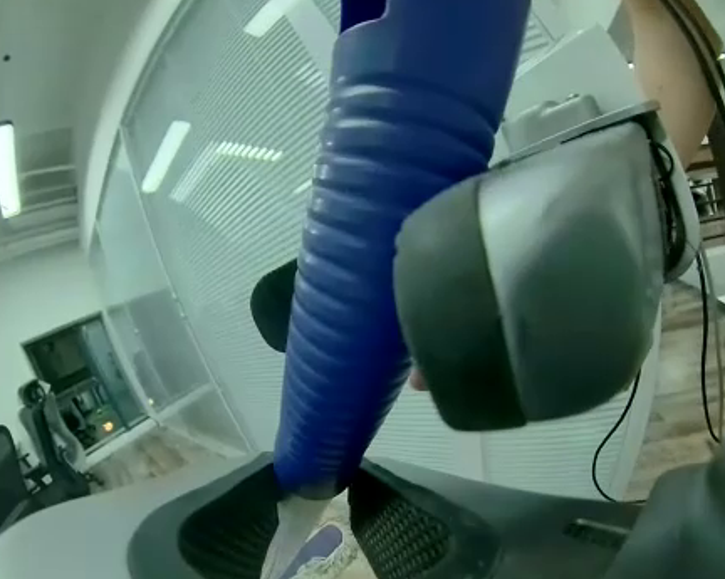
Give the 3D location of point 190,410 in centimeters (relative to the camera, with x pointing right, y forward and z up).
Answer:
(-147.4, 170.5, -103.3)

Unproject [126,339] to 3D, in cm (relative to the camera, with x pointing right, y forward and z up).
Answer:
(-278.0, 217.2, -51.4)

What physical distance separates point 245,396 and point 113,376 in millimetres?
3402

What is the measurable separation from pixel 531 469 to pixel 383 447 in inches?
19.25

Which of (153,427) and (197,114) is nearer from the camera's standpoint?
(197,114)

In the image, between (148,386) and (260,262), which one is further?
(148,386)

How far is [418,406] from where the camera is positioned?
716 millimetres

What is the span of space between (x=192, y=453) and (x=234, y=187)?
96.09 inches

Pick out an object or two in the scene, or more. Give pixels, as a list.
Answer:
- handle [395, 183]

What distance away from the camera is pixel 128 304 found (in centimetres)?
175.1

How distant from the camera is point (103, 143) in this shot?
4.054 ft

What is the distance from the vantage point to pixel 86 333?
2.288 m

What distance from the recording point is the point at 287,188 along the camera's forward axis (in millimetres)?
726

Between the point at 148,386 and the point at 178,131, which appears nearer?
the point at 178,131

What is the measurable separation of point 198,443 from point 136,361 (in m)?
1.342

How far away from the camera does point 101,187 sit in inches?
54.99

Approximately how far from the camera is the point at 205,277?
3.379 ft

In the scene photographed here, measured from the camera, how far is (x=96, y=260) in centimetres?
202.0
